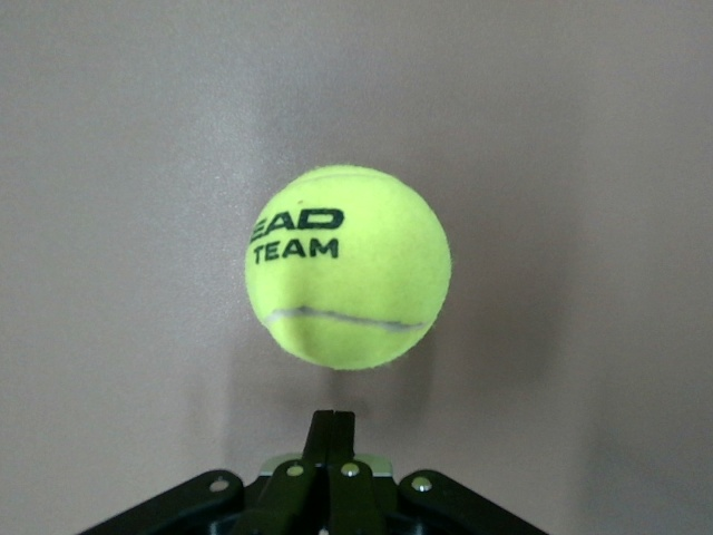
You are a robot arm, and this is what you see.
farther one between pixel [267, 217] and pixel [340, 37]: Pixel [340, 37]
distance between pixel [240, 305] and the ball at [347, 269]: 0.075 meters
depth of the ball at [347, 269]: 0.113 meters
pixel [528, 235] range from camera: 0.175 meters
